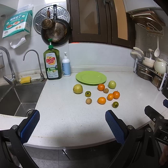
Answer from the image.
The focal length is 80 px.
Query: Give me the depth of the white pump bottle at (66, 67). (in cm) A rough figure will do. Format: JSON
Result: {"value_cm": 56}
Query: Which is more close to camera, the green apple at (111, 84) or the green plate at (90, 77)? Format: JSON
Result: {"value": "green apple"}
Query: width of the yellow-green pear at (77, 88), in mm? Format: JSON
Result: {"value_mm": 50}
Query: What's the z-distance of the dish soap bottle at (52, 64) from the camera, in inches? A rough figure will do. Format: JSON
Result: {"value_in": 20}
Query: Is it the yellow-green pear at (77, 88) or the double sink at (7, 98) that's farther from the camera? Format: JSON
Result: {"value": "double sink"}
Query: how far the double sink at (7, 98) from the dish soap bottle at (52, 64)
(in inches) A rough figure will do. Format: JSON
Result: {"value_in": 18}
